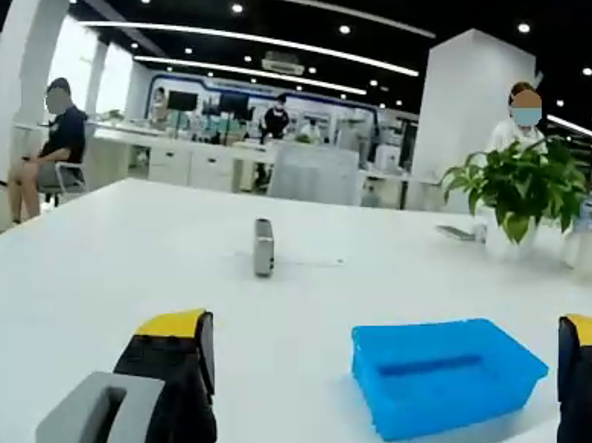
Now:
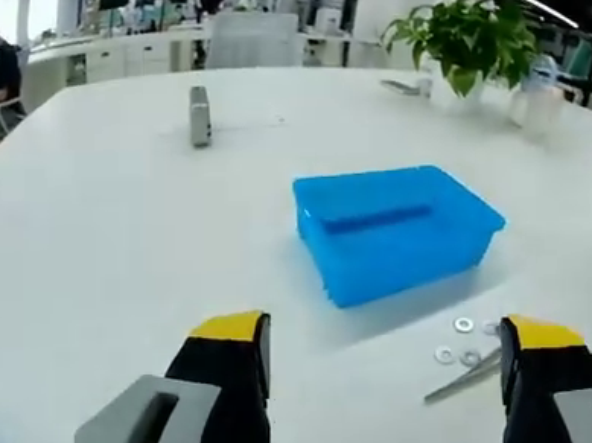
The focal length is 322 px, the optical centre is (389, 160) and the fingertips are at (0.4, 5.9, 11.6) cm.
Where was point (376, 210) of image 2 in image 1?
[428, 358]
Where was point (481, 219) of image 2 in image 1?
[526, 369]
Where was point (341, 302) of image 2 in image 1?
[387, 436]
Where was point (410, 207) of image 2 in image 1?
[460, 356]
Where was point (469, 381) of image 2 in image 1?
out of view
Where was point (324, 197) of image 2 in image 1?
[381, 344]
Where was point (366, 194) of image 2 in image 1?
[420, 343]
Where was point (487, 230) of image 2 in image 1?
[531, 378]
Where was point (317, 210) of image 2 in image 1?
[373, 356]
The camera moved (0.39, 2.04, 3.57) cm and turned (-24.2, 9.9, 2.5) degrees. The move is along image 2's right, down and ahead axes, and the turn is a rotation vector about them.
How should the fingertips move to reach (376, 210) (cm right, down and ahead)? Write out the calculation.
Same point in image 1: (428, 358)
Lens distortion: too large to triangulate
Depth by eye ≈ 34.0 cm
Right of the camera = (x - centre x) * depth / focal length = (376 - 389) * 34.0 / 322 = -1.4 cm
Down from the camera = (y - centre y) * depth / focal length = (210 - 160) * 34.0 / 322 = 5.3 cm
From the fingertips = (right, down, depth) - fingertips = (-1.4, 5.3, 34.0) - (0.4, 5.9, 11.6) = (-1.8, -0.6, 22.4) cm
Between the fingers? no
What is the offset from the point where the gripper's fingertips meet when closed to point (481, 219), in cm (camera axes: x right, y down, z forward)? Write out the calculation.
Same point in image 1: (526, 369)
Lens distortion: too large to triangulate
Depth by eye ≈ 30.4 cm
Right of the camera ≈ 9.1 cm
Down from the camera ≈ 5.8 cm
From the fingertips = (right, down, depth) - fingertips = (9.1, 5.8, 30.4) - (0.4, 5.9, 11.6) = (8.7, -0.1, 18.8) cm
Between the fingers? no
